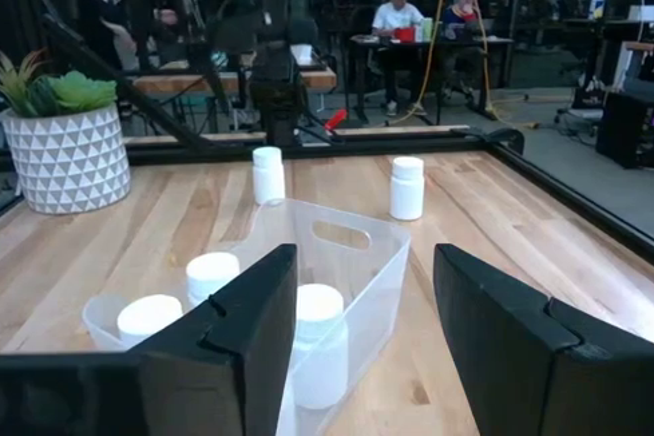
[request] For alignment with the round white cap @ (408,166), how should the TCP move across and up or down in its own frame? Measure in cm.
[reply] 7.6 cm to the right, then 9.1 cm down
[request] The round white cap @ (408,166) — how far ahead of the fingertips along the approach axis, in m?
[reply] Roughly 0.394 m
